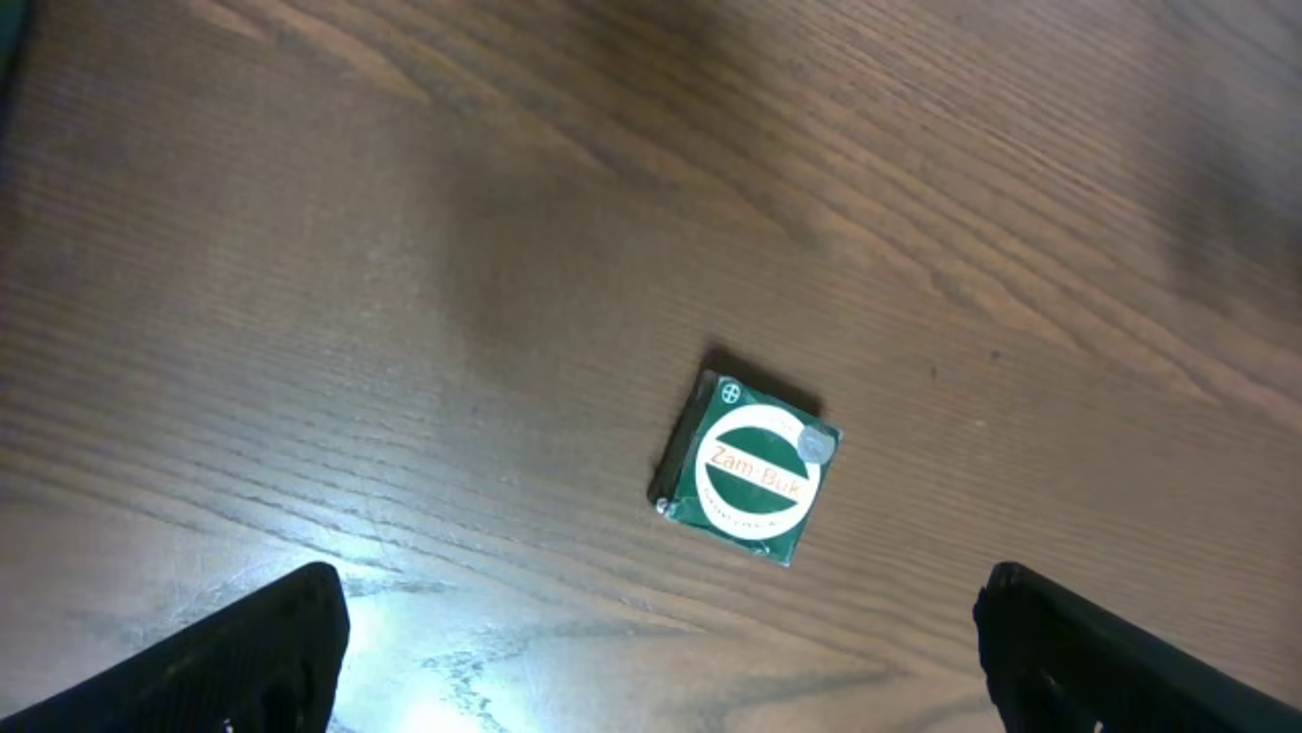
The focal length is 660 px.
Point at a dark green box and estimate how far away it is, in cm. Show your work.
Location: (753, 448)
Opposite edges: (672, 435), (814, 496)
Apparent span = √((814 - 672)² + (496 - 435)²) = 155 px
Real span ≈ 6.5 cm
Depth = focal length · real span / apparent span = 660 · 6.5 / 155 = 27.7 cm
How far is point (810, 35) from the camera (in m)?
0.304
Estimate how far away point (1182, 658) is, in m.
0.065
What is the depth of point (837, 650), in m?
0.311
